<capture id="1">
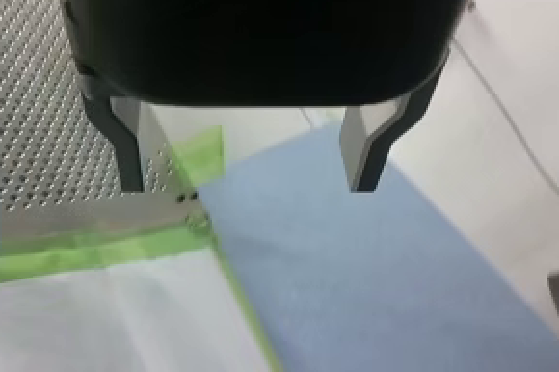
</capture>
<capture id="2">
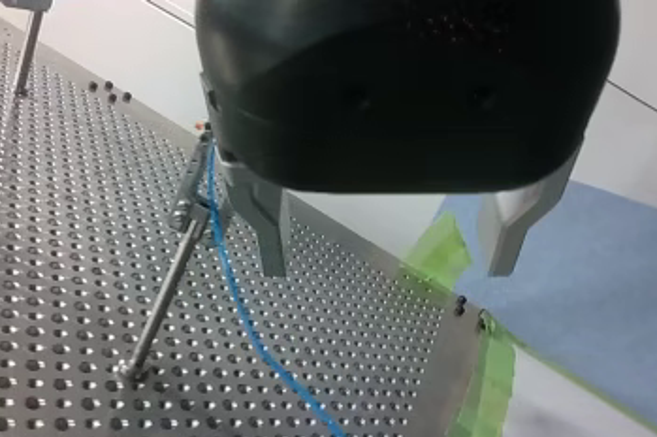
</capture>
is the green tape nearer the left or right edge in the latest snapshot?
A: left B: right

B

